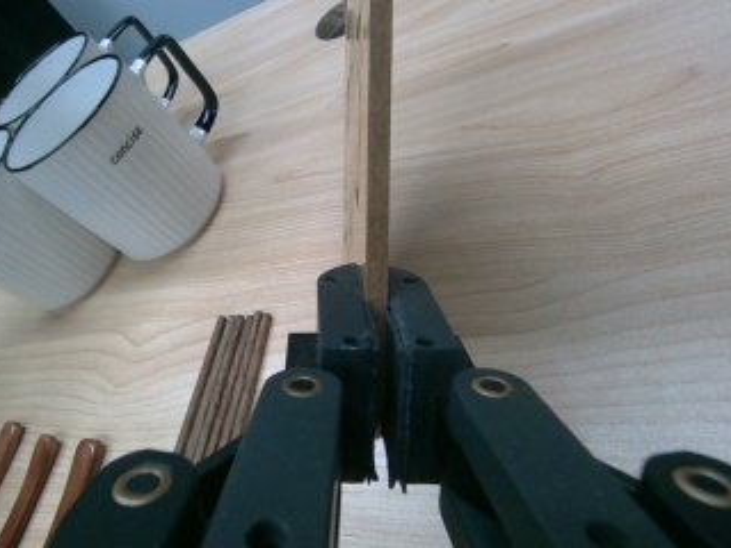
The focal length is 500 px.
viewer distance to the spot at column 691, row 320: 16.9 cm
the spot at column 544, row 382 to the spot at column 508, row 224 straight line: 7.0 cm
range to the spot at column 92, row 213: 26.4 cm
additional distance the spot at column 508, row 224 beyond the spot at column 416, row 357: 13.6 cm
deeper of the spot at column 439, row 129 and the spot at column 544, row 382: the spot at column 439, row 129
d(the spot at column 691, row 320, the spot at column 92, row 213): 27.9 cm
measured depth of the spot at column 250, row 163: 32.4 cm
